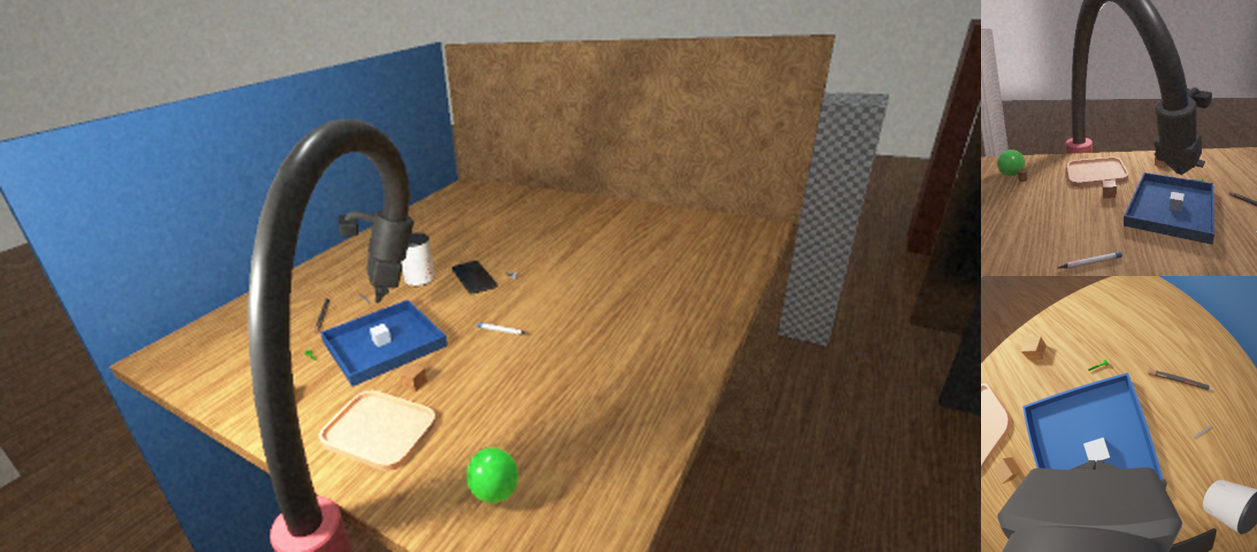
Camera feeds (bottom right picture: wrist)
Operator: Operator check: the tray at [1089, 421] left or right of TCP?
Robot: left
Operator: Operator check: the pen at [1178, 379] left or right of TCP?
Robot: right
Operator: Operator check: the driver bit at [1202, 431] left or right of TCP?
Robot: right
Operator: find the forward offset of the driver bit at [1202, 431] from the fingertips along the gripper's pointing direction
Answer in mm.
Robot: 94 millimeters
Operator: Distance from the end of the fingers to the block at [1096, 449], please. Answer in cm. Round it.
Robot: 6 centimeters
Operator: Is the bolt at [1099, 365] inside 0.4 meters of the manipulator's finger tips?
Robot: yes
